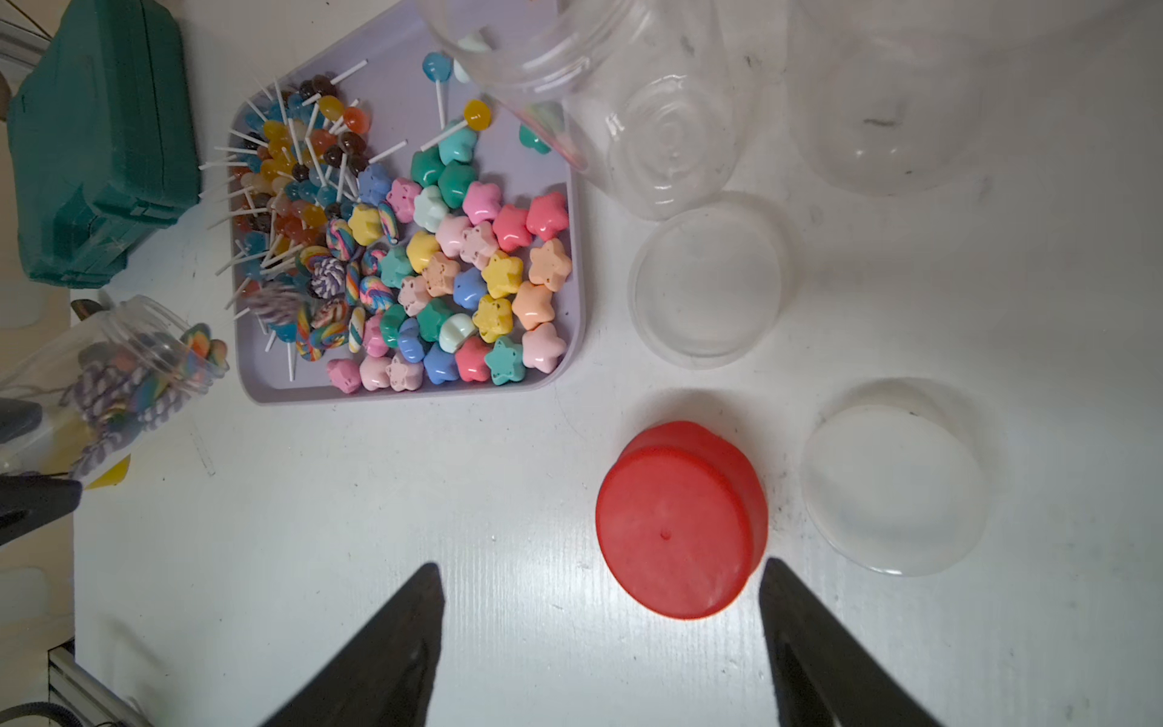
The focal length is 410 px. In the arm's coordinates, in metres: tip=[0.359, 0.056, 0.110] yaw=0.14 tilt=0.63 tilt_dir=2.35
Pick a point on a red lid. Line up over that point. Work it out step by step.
Red lid: pixel (674, 529)
Where the gripper would land: (666, 498)
Offset right in the image ≈ 0.003 m
Offset up in the image ≈ -0.012 m
Image right, in the arm's axes = (cos(yaw), sin(yaw)) = (cos(0.14), sin(0.14)) = (0.990, 0.140)
Image up, in the arm's axes = (-sin(yaw), cos(yaw)) = (-0.140, 0.990)
Move = offset right × image right + offset up × image up = 0.003 × (0.990, 0.140) + (-0.012) × (-0.140, 0.990) = (0.005, -0.011) m
Goal = tip + move = (0.359, 0.056) + (0.005, -0.011) = (0.364, 0.045) m
Distance to move = √(0.005² + (-0.011)²) = 0.012 m
Already lined up (within 0.02 m)? 0.012 < 0.02, so yes
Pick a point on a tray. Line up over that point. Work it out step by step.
Tray: pixel (402, 101)
Where the gripper would land: (666, 498)
Offset right in the image ≈ -0.176 m
Offset up in the image ≈ 0.206 m
Image right, in the arm's axes = (cos(yaw), sin(yaw)) = (cos(0.14), sin(0.14)) = (0.990, 0.140)
Image up, in the arm's axes = (-sin(yaw), cos(yaw)) = (-0.140, 0.990)
Move = offset right × image right + offset up × image up = -0.176 × (0.990, 0.140) + 0.206 × (-0.140, 0.990) = (-0.203, 0.179) m
Goal = tip + move = (0.359, 0.056) + (-0.203, 0.179) = (0.156, 0.235) m
Distance to move = √((-0.203)² + 0.179²) = 0.271 m
Already lined up (within 0.02 m)? 0.271 ≥ 0.02, so no
